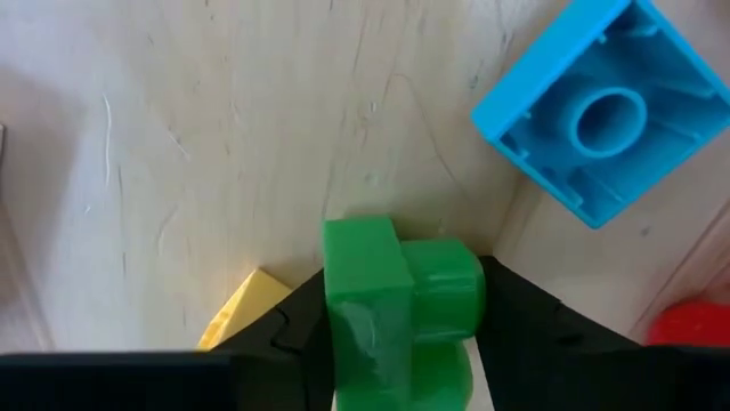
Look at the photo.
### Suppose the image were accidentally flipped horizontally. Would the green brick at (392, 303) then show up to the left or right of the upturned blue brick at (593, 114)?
right

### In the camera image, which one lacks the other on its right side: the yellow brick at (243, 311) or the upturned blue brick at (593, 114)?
the upturned blue brick

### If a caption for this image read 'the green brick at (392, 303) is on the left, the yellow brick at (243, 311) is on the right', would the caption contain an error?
yes

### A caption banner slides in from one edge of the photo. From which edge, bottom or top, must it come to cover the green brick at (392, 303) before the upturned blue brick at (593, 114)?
bottom

